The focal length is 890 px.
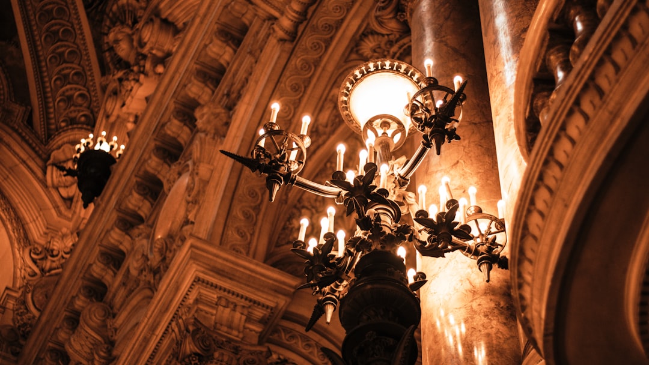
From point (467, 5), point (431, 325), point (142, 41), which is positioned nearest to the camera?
point (431, 325)

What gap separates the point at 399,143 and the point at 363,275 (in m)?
1.54

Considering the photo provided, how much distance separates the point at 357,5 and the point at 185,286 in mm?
3067

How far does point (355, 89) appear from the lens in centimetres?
486

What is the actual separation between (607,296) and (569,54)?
2.51ft

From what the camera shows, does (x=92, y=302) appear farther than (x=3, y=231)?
No

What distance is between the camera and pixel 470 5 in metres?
6.08

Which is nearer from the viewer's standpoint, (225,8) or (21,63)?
(225,8)

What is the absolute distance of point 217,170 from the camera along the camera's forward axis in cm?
824

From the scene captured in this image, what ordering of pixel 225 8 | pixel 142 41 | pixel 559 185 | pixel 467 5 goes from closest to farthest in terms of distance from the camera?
pixel 559 185 < pixel 467 5 < pixel 225 8 < pixel 142 41

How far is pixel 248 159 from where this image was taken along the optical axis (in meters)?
4.30

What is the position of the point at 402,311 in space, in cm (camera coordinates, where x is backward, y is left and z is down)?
(-326, -28, 47)

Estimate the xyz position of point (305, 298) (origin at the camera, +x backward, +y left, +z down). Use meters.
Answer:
(-8.04, 0.17, 1.05)

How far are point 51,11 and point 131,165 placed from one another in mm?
7656

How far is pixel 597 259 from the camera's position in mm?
2529

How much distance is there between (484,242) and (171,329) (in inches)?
155

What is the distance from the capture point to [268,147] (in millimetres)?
8016

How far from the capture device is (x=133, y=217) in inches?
419

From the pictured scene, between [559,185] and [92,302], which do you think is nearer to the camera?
[559,185]

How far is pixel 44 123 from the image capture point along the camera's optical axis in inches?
664

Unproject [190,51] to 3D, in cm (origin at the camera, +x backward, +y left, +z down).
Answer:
(-1030, 154, -151)

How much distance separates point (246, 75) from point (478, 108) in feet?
13.2

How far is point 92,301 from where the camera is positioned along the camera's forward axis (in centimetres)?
1069
